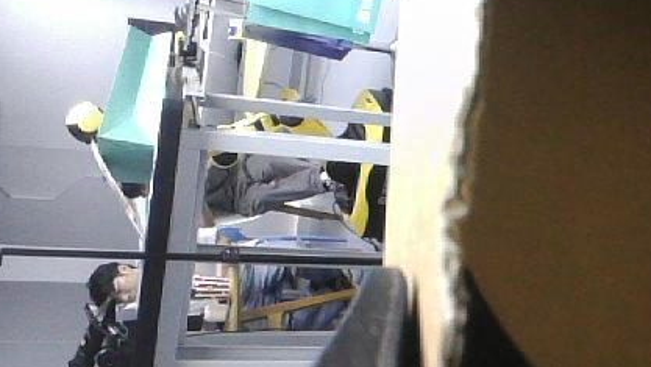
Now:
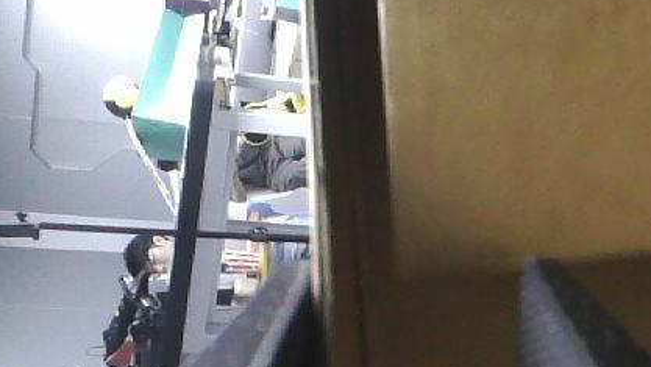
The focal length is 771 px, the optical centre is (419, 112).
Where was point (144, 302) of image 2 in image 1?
[111, 330]
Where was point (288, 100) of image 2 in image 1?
[257, 121]
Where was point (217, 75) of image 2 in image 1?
[186, 94]
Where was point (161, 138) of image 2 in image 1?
[128, 160]
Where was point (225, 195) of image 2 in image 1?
[195, 218]
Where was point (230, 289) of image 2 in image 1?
[199, 315]
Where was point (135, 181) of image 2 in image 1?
[98, 210]
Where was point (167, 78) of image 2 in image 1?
[134, 100]
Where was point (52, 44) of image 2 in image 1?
[11, 70]
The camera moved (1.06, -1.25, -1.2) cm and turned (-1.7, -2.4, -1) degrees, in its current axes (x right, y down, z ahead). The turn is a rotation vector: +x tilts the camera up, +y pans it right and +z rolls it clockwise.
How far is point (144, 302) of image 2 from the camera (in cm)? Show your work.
Same point in image 1: (111, 330)
Lens distortion: small
With the camera's turn undone = (111, 330) rotated by (1.7, 2.4, 1) degrees = (147, 297)
Disparity in y = 297 - 302 = -5 px, too small to triangulate
Estimated depth ≈ 147.8 cm
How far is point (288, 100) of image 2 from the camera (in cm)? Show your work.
Same point in image 1: (257, 121)
Lens distortion: small
With the camera's turn undone = (257, 121) rotated by (1.7, 2.4, 1) degrees = (290, 96)
Disparity in y = 96 - 100 = -4 px, too small to triangulate
Estimated depth ≈ 183.6 cm
